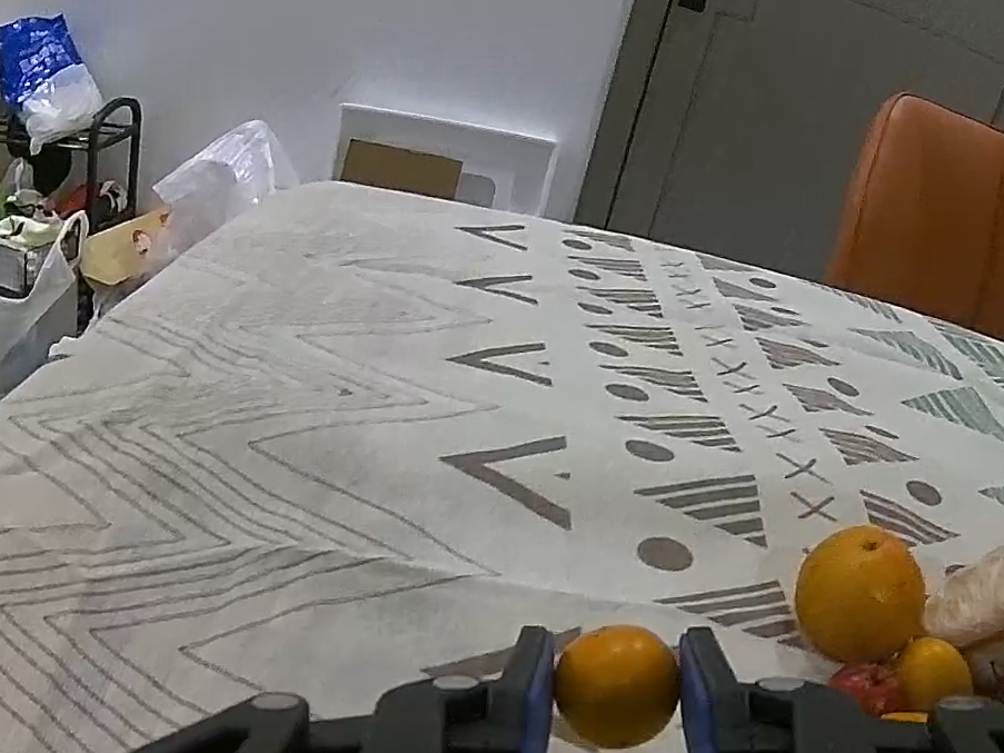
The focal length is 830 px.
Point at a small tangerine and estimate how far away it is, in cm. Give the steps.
Location: (615, 663)
Edge pixels: (616, 625), (616, 749)
Apparent size = 749 - 625 = 124 px
Real size: about 2.1 cm
Distance = focal length * real size / apparent size = 830 * 2.1 / 124 = 14.1 cm
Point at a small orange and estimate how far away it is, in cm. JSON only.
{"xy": [934, 670], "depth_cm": 22.2}
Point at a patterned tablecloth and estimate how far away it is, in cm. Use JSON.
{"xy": [320, 419], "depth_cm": 27.0}
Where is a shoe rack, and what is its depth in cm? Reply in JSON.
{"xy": [7, 197], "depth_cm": 126.9}
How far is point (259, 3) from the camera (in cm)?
140.0
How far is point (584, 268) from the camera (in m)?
0.466
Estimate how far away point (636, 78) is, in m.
1.573
